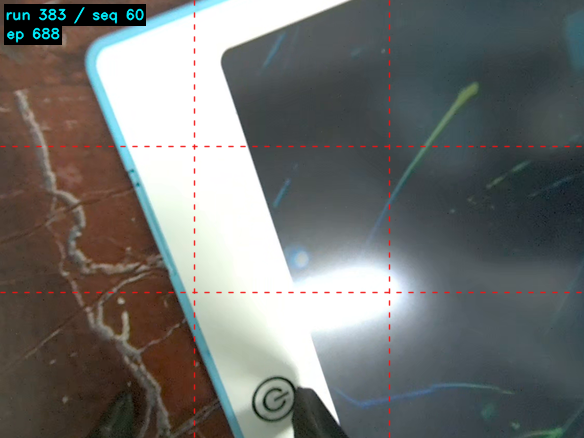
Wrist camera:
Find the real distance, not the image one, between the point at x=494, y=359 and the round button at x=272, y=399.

7.1 cm.

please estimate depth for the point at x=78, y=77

7.3 cm.

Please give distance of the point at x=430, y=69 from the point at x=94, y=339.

11.1 cm.

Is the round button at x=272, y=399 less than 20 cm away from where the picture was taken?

Yes.

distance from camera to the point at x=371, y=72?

9.6 cm.

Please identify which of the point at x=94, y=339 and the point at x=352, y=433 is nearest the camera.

The point at x=94, y=339.

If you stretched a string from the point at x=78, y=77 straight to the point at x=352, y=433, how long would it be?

12.2 cm.

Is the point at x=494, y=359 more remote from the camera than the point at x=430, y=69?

Yes.

